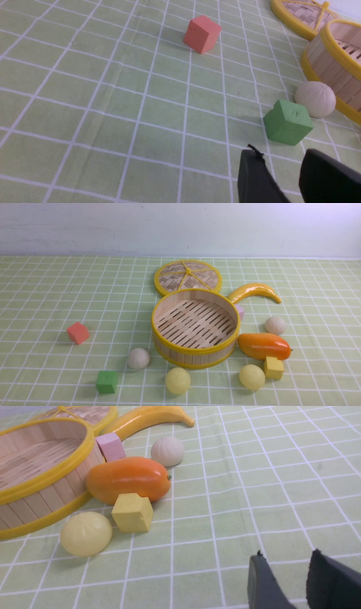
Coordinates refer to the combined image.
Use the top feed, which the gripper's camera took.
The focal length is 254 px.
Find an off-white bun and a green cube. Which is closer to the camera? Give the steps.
Off-white bun: at (314, 99), depth ≈ 33.0 cm
Green cube: at (287, 122), depth ≈ 26.8 cm
Comparison: 26.8 < 33.0
Closer to the camera: green cube
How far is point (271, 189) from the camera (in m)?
0.09
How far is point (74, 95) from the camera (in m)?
0.25
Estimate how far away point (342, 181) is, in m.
0.09
